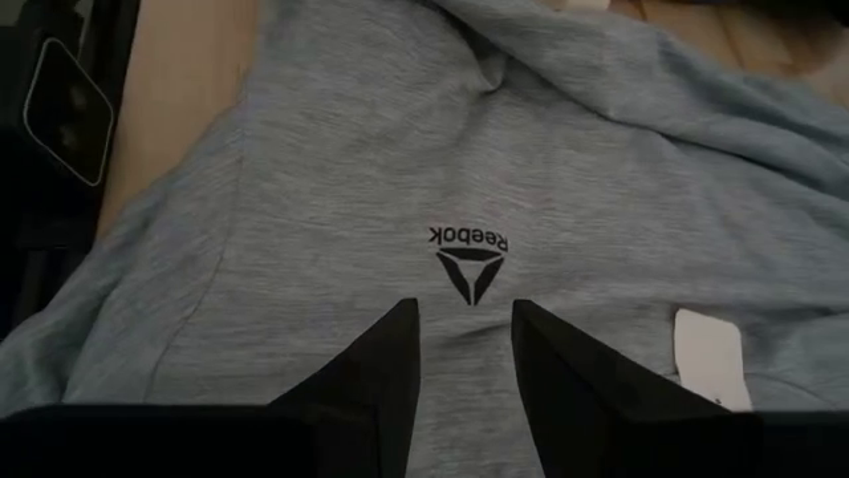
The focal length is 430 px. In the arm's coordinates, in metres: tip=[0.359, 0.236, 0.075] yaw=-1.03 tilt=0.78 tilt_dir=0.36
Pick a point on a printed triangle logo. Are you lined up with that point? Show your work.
Printed triangle logo: pixel (467, 266)
Spot straight below the gripper: (413, 360)
Gap right in the picture ≈ 0.026 m
Gap up in the picture ≈ 0.046 m
Picture right, in the arm's axes = (cos(yaw), sin(yaw)) = (cos(-1.03), sin(-1.03)) = (0.515, -0.857)
Picture up, in the arm's axes = (-sin(yaw), cos(yaw)) = (0.857, 0.515)
Move = gap right × picture right + gap up × picture up = 0.026 × (0.515, -0.857) + 0.046 × (0.857, 0.515) = (0.053, 0.001) m
Goal = tip + move = (0.359, 0.236) + (0.053, 0.001) = (0.412, 0.237) m
Distance to move = √(0.053² + 0.001²) = 0.053 m
Lined up (within 0.02 m)? 0.053 ≥ 0.02, so no
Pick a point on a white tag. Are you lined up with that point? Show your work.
White tag: pixel (711, 357)
Spot straight below the gripper: (413, 360)
Gap right in the picture ≈ 0.159 m
Gap up in the picture ≈ 0.006 m
Picture right, in the arm's axes = (cos(yaw), sin(yaw)) = (cos(-1.03), sin(-1.03)) = (0.515, -0.857)
Picture up, in the arm's axes = (-sin(yaw), cos(yaw)) = (0.857, 0.515)
Move = gap right × picture right + gap up × picture up = 0.159 × (0.515, -0.857) + 0.006 × (0.857, 0.515) = (0.087, -0.133) m
Goal = tip + move = (0.359, 0.236) + (0.087, -0.133) = (0.446, 0.103) m
Distance to move = √(0.087² + (-0.133)²) = 0.159 m
Lined up (within 0.02 m)? 0.159 ≥ 0.02, so no
